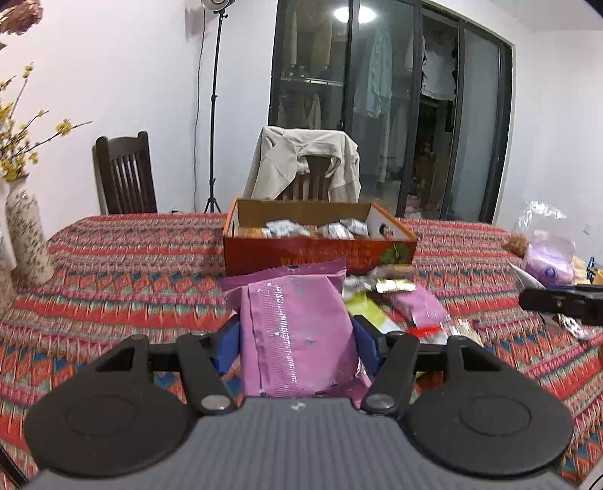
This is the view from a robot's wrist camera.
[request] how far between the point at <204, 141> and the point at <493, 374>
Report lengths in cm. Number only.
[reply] 181.8
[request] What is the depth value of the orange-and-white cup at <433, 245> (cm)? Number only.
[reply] no orange-and-white cup in this image
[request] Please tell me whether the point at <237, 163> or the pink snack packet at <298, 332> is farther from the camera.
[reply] point at <237, 163>
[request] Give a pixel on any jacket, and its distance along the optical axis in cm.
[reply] <302, 163>, 127.7 centimetres
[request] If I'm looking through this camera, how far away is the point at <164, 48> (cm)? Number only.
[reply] 97.8
